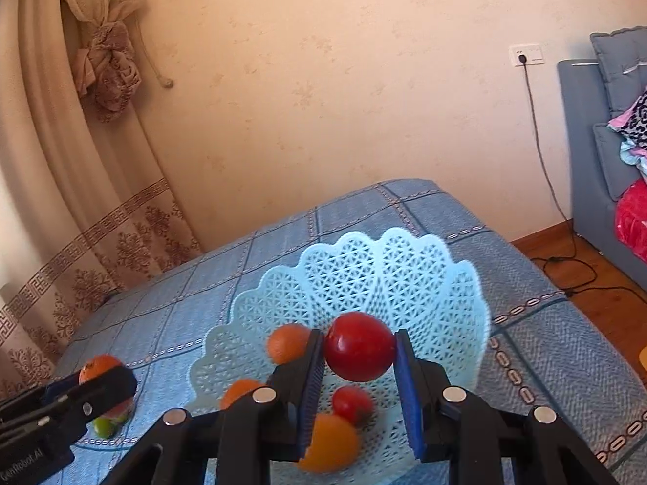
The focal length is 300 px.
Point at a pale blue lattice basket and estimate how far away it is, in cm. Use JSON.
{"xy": [404, 280], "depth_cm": 23.4}
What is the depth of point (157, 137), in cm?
91.7
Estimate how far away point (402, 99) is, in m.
0.970
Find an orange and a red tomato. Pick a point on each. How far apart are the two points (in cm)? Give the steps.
Orange: at (334, 449), depth ≈ 12.9 cm
Red tomato: at (358, 344), depth ≈ 11.0 cm
Gap in the image plane ≈ 6.4 cm
Depth gap = 12.9 - 11.0 = 1.9 cm
Distance = √(gap in the image plane² + depth gap²) = √(6.4² + 1.9²) = 6.7 cm
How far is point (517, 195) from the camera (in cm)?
119.3
